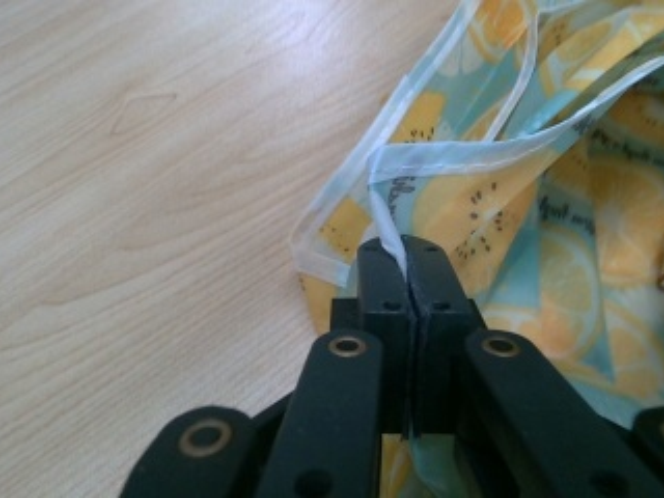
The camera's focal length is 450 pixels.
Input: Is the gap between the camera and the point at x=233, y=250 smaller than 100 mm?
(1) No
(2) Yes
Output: (1)
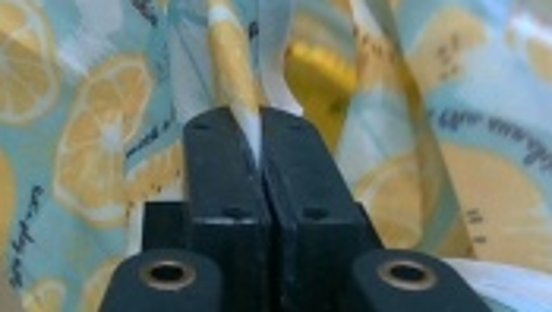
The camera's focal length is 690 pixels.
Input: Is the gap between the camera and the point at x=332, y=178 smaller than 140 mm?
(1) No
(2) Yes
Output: (2)
